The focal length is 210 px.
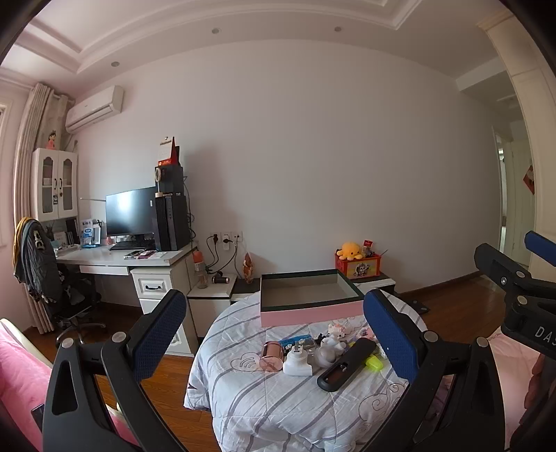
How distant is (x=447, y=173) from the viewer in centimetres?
163.4

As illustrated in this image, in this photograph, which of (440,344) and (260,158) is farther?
(260,158)

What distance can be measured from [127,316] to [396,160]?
2906 millimetres

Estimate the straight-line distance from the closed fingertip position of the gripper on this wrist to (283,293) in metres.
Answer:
0.586

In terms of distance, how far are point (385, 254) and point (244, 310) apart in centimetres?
155.5

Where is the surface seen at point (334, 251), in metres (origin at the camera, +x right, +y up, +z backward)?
(0.497, -0.184, -1.686)

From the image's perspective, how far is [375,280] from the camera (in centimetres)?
143.8

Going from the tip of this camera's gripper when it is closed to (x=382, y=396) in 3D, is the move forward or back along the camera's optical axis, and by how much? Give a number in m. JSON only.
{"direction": "forward", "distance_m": 0.106}

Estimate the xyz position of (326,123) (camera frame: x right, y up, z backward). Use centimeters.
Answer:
(43.8, 86.3, -156.4)

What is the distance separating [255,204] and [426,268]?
1795mm

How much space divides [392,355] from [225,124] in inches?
69.85

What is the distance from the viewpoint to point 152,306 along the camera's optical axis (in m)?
1.136

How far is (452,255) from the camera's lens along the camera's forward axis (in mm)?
1745

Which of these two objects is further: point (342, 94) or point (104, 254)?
point (342, 94)

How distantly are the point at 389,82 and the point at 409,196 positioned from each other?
116.0 centimetres

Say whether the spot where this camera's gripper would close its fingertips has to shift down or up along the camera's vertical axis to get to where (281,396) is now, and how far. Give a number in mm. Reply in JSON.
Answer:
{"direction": "down", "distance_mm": 244}

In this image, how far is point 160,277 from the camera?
1109 millimetres

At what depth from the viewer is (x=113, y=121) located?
1.491 m

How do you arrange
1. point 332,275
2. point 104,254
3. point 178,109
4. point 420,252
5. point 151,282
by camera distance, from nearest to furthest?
point 332,275, point 151,282, point 104,254, point 178,109, point 420,252

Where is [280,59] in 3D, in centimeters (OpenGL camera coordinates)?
(7.2, 152.1, -147.9)

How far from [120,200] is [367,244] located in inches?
82.11

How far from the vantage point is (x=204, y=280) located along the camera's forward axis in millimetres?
1410

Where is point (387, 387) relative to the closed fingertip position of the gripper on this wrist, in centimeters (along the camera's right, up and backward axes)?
(19.6, -23.7, -12.2)

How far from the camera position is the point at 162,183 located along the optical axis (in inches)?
51.16

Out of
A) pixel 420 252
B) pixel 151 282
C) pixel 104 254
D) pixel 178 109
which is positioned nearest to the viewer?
pixel 151 282

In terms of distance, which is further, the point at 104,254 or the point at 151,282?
the point at 104,254

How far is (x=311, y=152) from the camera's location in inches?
62.59
